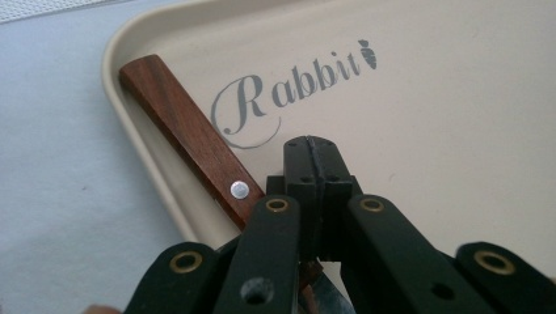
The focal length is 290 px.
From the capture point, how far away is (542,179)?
0.153 meters

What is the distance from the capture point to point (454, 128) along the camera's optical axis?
0.150 m

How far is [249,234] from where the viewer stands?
63 mm

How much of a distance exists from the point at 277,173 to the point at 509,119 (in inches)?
5.87

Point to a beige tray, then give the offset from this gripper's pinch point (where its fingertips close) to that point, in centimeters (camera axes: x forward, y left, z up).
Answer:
(446, 131), offset (3.6, -7.8, 1.5)

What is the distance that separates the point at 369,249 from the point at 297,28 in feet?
0.403

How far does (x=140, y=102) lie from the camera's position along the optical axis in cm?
10.2

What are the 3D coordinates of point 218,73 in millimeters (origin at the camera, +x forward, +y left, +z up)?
(123, 26, 36)

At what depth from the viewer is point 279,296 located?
0.155ft

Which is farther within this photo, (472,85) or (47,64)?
(472,85)

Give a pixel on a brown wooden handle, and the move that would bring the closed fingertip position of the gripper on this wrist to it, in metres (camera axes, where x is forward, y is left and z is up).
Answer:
(190, 138), offset (-0.014, 0.040, 0.009)

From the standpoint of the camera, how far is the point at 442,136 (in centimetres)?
14.5

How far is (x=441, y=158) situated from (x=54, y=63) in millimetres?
173

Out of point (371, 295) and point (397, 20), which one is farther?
point (397, 20)

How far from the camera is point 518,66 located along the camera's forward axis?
19.1 cm

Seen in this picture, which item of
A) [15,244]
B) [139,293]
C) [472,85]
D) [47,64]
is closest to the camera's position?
[139,293]

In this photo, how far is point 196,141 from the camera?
0.098m

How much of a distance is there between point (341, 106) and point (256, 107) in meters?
0.042

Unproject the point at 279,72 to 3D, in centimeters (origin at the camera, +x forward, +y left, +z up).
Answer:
(13.2, -0.1, 3.9)
